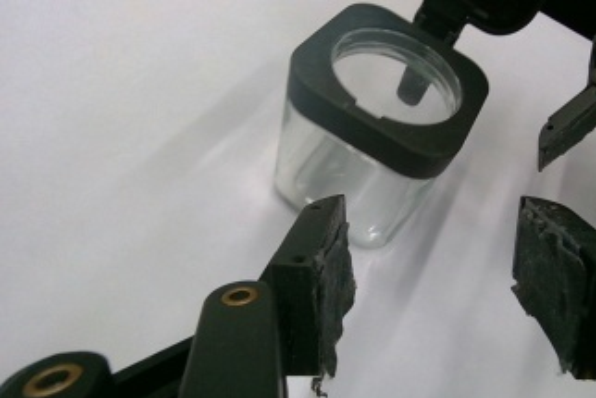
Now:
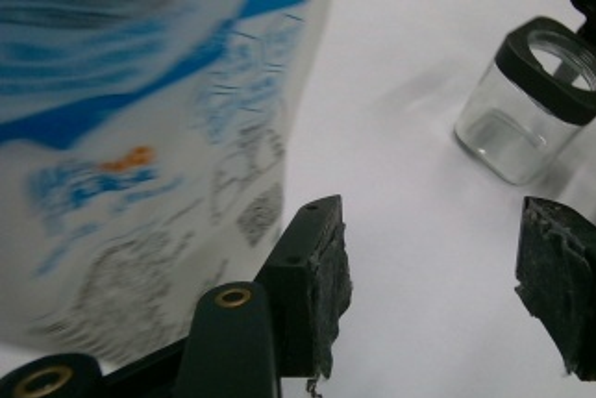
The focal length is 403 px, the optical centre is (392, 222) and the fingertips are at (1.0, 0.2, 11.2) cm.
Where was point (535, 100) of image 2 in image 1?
[360, 151]
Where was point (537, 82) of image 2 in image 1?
[353, 126]
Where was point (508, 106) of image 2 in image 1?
[336, 149]
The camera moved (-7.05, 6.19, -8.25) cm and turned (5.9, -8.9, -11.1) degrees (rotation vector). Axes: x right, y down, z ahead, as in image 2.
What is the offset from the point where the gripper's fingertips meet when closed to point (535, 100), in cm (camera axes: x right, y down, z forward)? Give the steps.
In image 1: (360, 151)
Lens distortion: small
With the camera's turn undone = (360, 151) rotated by (-5.9, 8.9, 11.1) degrees = (433, 194)
Shift in x = 433 - 535 = -102 px
Pixels from centre = 433 - 392 = 41 px
Depth = (focal length * move right - pixels from centre * move ahead) / shift = (403 * (-7.05) - 41 * (-8.25)) / (-102) = (-2841.15 - (-338.25)) / (-102) = -2502.9 / (-102) = 24.5 cm
Right of the camera = (x - centre x) * depth / focal length = (535 - 392) * 24.5 / 403 = 8.7 cm
Down from the camera = (y - centre y) * depth / focal length = (100 - 222) * 24.5 / 403 = -7.4 cm
From the fingertips = (right, down, depth) - fingertips = (8.7, -7.4, 24.5) - (1.0, 0.2, 11.2) = (7.7, -7.6, 13.3) cm
If I closed now, would that point be between the fingertips? no
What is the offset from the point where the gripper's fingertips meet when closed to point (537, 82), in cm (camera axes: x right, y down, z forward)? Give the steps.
In image 1: (353, 126)
Lens distortion: small
With the camera's turn undone = (353, 126) rotated by (-5.9, 8.9, 11.1) degrees = (430, 169)
Shift in x = 430 - 537 = -107 px
Pixels from centre = 430 - 392 = 38 px
Depth = (focal length * move right - pixels from centre * move ahead) / shift = (403 * (-7.05) - 38 * (-8.25)) / (-107) = (-2841.15 - (-313.5)) / (-107) = -2527.65 / (-107) = 23.6 cm
Right of the camera = (x - centre x) * depth / focal length = (537 - 392) * 23.6 / 403 = 8.5 cm
Down from the camera = (y - centre y) * depth / focal length = (82 - 222) * 23.6 / 403 = -8.2 cm
From the fingertips = (right, down, depth) - fingertips = (8.5, -8.2, 23.6) - (1.0, 0.2, 11.2) = (7.5, -8.4, 12.4) cm
If I closed now, would that point be between the fingertips? no
